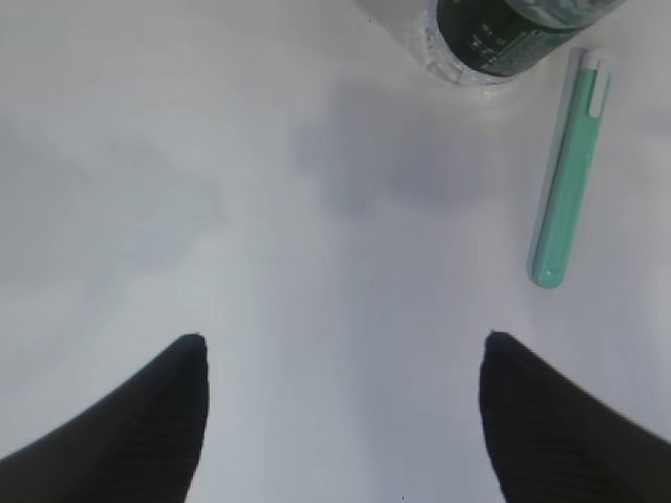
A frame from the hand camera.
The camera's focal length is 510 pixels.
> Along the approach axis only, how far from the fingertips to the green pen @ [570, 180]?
About 6.4 in along the axis.
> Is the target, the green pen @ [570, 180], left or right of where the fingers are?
right
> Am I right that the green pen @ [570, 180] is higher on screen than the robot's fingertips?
Yes.
